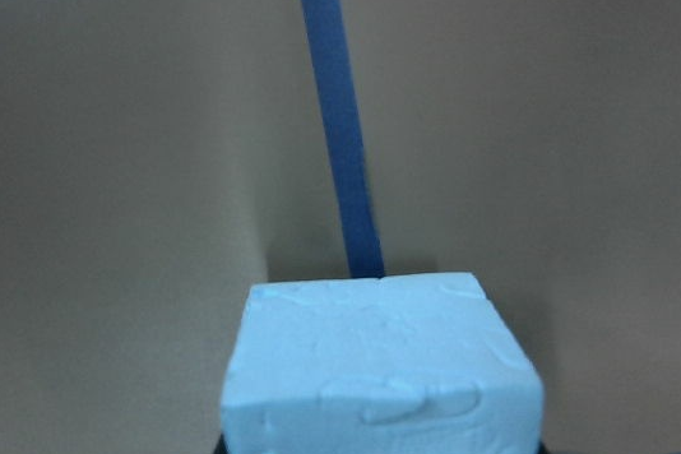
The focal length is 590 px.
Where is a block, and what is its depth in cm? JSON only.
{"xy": [387, 394], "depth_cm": 11.8}
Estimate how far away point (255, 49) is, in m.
0.164
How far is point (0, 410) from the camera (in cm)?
19.6
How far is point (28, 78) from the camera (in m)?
0.171
